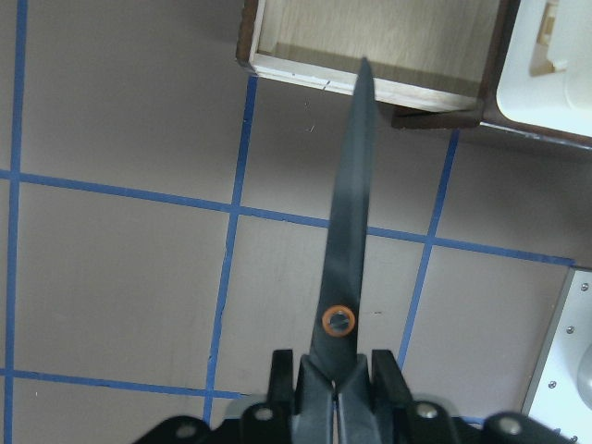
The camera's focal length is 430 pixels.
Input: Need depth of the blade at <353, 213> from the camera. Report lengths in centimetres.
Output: That's 13.6 centimetres.
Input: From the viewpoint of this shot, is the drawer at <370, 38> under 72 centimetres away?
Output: Yes.
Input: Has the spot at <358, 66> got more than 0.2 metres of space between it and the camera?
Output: Yes.
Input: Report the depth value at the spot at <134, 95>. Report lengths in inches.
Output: The spot at <134, 95> sits about 17.9 inches away.
